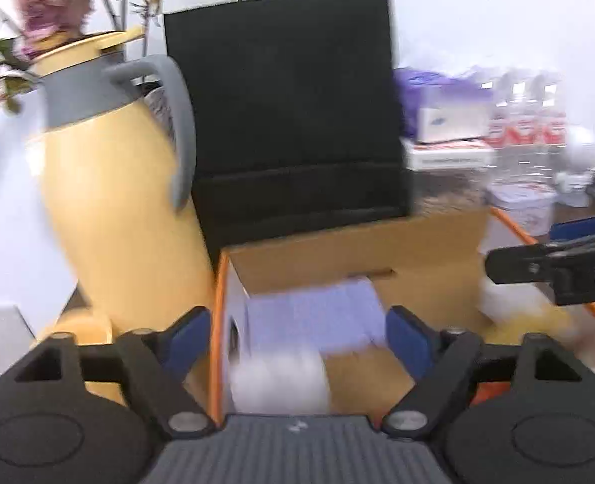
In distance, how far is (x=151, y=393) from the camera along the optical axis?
68 mm

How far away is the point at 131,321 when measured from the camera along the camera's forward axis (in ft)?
0.982

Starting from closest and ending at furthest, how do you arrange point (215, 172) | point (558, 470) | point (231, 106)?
point (558, 470), point (231, 106), point (215, 172)

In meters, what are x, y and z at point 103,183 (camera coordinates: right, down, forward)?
(-0.142, -0.041, 0.246)

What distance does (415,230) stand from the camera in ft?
1.325

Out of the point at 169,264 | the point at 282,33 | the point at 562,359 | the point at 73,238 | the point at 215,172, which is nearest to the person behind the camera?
the point at 562,359

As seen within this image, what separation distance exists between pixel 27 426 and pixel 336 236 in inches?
14.02

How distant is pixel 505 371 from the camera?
82 mm

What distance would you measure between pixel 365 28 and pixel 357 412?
35.1 centimetres

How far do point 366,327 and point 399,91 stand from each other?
239 millimetres

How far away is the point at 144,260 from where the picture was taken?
0.939 feet

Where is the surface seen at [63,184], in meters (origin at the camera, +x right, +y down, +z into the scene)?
(-0.172, -0.040, 0.236)

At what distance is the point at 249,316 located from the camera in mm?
376

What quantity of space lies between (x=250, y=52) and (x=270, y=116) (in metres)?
0.071

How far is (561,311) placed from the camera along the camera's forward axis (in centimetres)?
25.6

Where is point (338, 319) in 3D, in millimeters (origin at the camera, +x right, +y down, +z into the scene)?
(39, 76, 361)

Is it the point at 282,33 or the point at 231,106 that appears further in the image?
the point at 231,106

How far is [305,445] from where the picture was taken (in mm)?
56

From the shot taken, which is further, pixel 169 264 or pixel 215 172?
pixel 215 172

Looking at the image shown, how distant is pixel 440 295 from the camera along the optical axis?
379mm

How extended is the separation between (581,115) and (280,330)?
592mm

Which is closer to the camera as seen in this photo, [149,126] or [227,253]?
[149,126]

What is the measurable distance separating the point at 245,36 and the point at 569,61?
19.70 inches
